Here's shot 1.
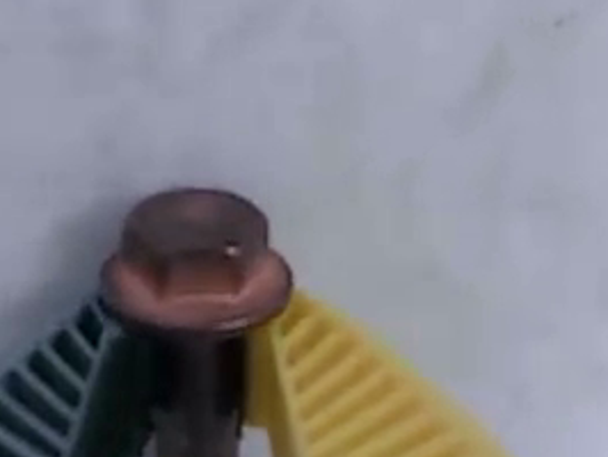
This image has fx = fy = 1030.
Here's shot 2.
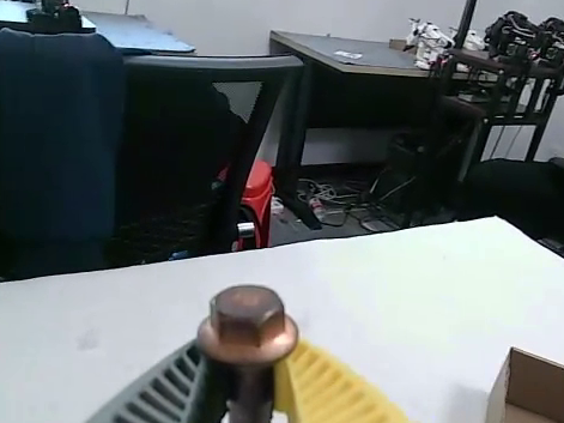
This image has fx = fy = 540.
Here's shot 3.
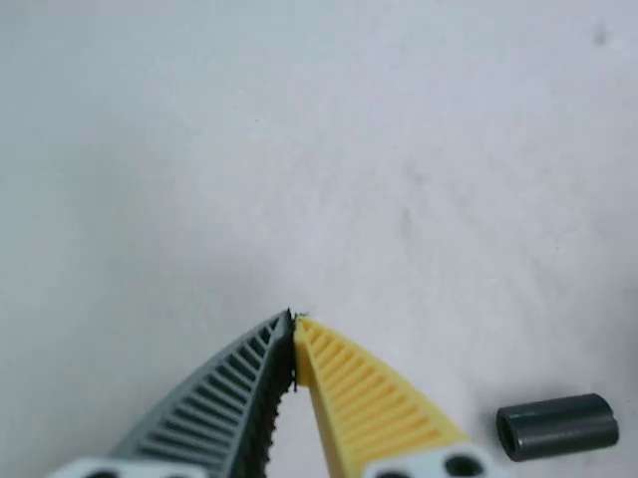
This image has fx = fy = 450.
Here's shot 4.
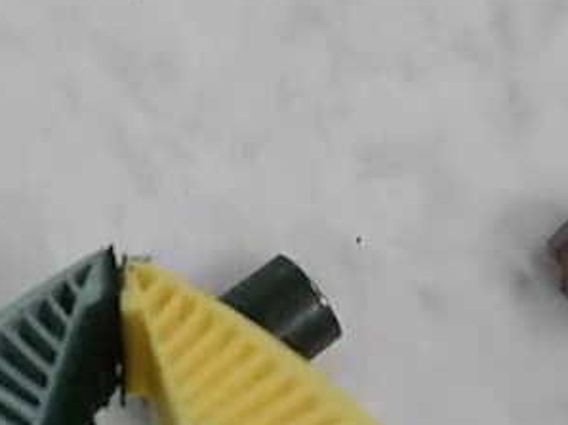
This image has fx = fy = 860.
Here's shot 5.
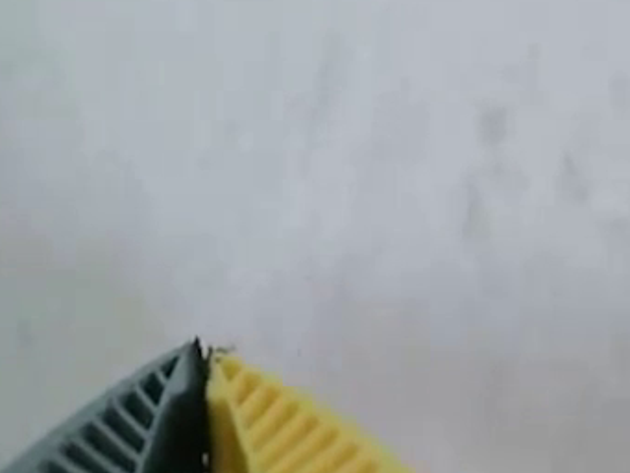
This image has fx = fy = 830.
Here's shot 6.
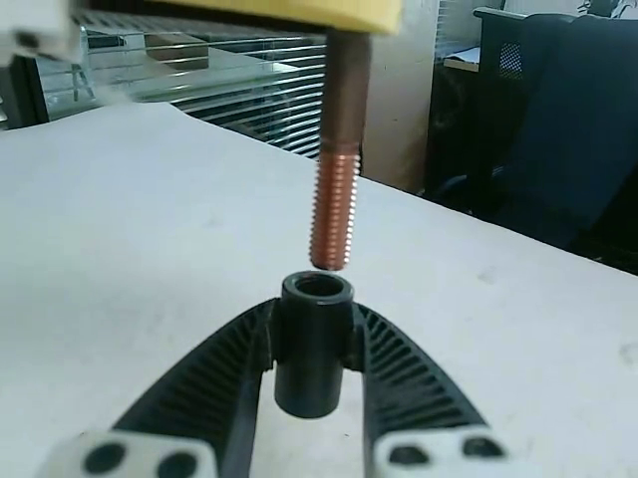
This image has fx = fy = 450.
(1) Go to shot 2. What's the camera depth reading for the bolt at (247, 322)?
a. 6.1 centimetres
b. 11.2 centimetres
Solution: b.
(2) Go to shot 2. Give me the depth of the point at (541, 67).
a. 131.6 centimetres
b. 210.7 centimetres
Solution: b.
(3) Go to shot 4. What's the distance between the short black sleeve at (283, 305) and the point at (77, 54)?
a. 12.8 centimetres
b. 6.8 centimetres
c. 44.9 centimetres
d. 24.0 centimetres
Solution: b.
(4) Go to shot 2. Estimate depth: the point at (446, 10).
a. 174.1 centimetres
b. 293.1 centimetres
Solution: b.
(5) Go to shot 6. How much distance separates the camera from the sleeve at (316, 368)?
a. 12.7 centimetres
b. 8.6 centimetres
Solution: a.
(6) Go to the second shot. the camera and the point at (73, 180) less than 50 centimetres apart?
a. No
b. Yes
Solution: a.
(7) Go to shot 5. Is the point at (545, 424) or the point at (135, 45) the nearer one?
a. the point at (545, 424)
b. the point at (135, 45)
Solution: a.
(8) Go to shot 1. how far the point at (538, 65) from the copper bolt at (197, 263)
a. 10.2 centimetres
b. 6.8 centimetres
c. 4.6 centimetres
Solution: c.
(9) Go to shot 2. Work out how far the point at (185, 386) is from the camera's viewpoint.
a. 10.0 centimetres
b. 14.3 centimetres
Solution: a.
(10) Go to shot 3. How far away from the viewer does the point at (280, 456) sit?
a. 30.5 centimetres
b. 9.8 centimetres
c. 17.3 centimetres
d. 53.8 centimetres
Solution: c.
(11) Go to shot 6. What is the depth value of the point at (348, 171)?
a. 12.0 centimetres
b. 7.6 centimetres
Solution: a.
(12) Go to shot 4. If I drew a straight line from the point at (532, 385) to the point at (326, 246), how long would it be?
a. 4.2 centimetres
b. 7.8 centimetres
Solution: a.
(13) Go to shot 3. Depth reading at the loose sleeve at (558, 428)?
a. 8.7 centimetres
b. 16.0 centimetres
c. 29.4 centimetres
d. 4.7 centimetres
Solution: b.
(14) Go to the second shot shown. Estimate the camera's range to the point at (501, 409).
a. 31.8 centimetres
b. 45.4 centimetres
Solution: b.
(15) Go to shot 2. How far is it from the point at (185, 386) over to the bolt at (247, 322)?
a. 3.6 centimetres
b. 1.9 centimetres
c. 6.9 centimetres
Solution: b.
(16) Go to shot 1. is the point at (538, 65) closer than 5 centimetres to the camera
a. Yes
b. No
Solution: b.
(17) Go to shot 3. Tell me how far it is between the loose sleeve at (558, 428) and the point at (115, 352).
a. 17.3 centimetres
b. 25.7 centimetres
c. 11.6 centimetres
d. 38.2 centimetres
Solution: a.
